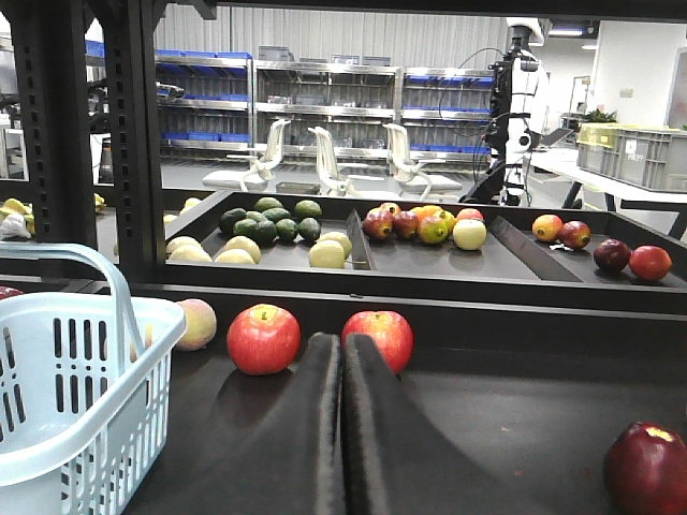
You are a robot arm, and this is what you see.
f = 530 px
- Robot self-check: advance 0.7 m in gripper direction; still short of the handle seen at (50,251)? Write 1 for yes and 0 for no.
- 0
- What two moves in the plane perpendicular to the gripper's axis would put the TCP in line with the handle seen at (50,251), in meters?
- 0.215 m left, 0.081 m down
